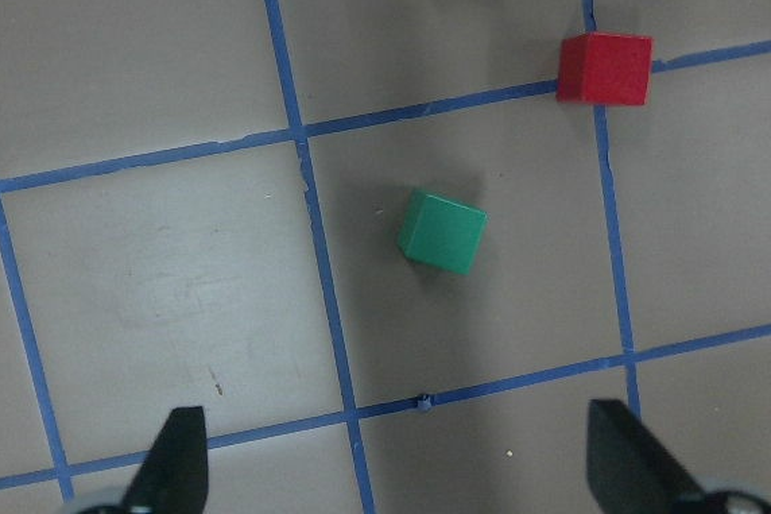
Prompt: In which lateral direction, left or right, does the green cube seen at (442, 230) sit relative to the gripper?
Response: right

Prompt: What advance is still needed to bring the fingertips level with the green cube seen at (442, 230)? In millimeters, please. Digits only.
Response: 294

